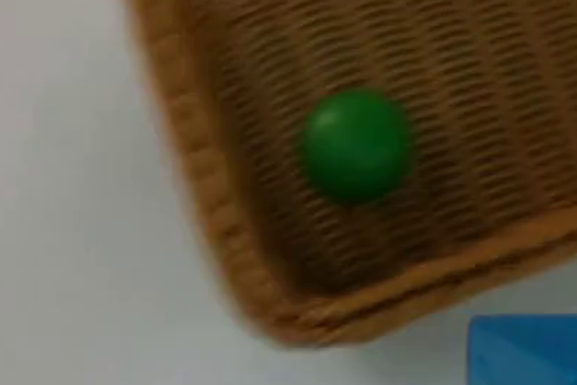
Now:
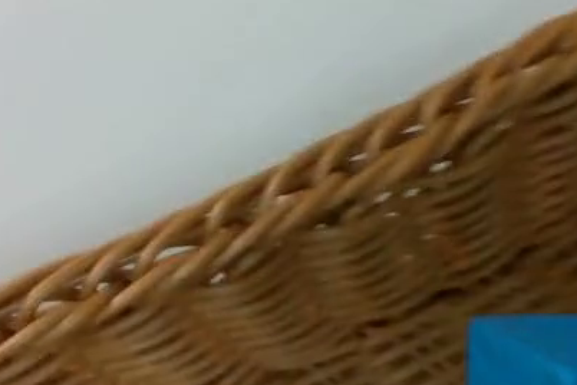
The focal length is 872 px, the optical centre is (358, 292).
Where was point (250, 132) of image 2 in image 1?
out of view
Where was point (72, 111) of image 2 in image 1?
out of view
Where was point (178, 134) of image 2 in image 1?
out of view
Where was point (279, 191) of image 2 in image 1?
out of view
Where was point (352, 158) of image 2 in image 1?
out of view
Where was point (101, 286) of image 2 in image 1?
out of view
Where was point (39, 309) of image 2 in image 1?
out of view
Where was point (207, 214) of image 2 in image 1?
out of view
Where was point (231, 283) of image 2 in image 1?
out of view
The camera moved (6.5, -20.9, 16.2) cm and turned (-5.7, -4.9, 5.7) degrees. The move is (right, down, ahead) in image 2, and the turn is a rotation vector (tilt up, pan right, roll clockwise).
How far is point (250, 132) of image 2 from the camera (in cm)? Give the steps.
Same point in image 1: out of view, so can't triangulate
Estimated depth: about 24.4 cm
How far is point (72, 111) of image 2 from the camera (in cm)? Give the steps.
Same point in image 1: out of view, so can't triangulate
Estimated depth: about 24.4 cm
